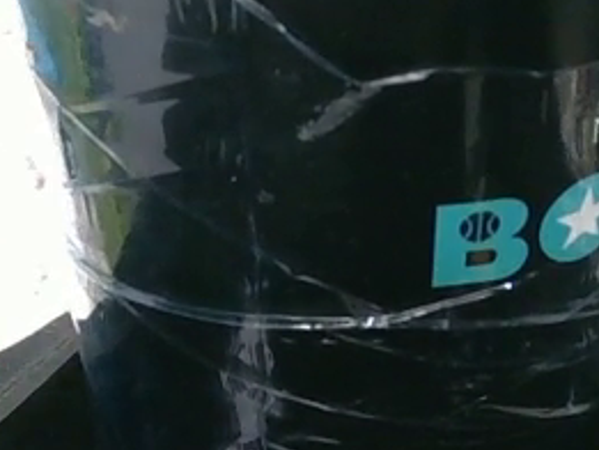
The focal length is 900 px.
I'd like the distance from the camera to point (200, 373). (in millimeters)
Around 87 millimeters.
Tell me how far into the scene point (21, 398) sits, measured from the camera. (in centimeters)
It's about 9.9 centimeters away.
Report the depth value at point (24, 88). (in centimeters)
30.5 centimeters, roughly.
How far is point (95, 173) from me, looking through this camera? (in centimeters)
Roughly 8.4 centimeters from the viewpoint.
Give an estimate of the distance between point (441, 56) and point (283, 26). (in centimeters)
I get 1.2 centimeters.
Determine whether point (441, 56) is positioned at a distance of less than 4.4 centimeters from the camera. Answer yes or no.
no
